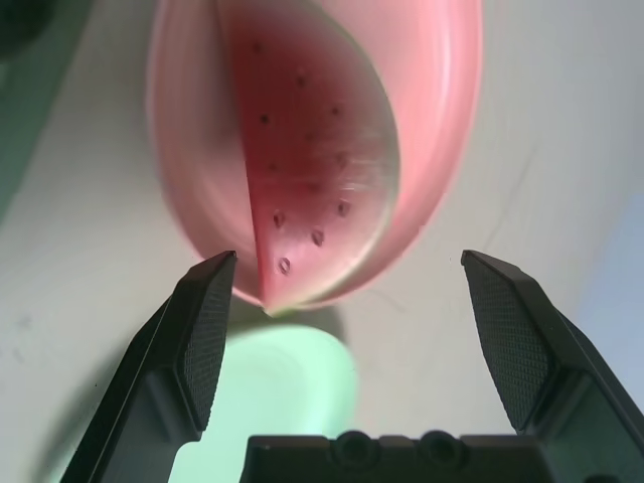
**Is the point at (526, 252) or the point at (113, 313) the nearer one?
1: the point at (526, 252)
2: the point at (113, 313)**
2

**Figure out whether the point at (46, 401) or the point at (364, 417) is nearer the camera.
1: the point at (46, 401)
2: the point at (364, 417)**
1

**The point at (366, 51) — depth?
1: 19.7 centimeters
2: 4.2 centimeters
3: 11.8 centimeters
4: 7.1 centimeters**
1

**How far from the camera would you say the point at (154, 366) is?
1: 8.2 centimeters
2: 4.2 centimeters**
1

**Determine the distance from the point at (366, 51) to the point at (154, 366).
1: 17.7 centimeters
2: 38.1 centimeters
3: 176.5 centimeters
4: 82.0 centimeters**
1

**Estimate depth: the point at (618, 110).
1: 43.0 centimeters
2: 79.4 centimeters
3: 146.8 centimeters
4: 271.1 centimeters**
1

